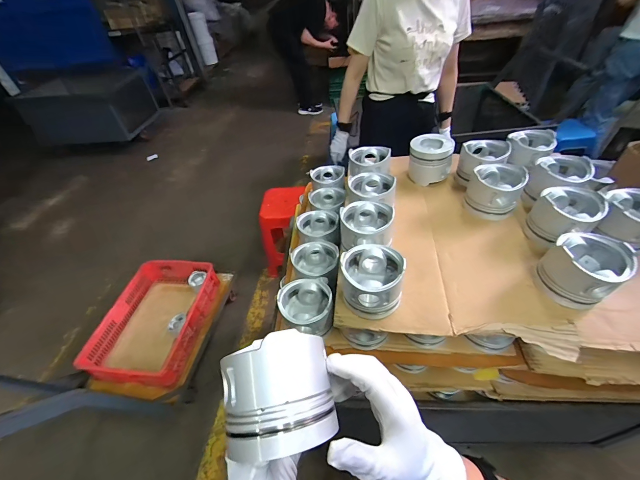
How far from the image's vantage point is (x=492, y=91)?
175.5 cm

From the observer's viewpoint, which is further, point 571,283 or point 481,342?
point 481,342

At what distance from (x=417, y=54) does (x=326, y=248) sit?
82.7 centimetres

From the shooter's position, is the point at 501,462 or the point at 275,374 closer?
the point at 275,374

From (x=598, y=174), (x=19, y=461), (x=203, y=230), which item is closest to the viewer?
(x=598, y=174)

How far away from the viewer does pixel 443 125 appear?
135.8 centimetres

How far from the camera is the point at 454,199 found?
713 mm

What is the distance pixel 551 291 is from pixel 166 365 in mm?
1399

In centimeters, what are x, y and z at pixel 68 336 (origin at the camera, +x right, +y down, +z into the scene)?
(-141.5, 54.3, 168.5)

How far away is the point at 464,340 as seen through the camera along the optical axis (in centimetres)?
55.5

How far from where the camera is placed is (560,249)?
48.1 cm

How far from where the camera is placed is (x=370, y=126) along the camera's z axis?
4.231 ft

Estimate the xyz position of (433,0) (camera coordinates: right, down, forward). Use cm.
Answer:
(37.7, -79.4, 99.7)

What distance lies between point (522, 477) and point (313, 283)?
1.178 metres

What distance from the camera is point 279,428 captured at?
0.261 meters

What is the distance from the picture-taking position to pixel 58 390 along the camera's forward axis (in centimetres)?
126.5

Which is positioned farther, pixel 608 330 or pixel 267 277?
pixel 267 277

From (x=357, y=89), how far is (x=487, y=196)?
2.621 ft

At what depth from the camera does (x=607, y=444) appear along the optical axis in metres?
1.001

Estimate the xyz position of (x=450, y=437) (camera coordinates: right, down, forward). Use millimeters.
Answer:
(507, 766, 1162)

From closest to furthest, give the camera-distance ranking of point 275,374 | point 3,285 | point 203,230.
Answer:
point 275,374
point 3,285
point 203,230

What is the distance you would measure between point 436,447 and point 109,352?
5.178 ft

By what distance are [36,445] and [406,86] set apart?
2.504 m
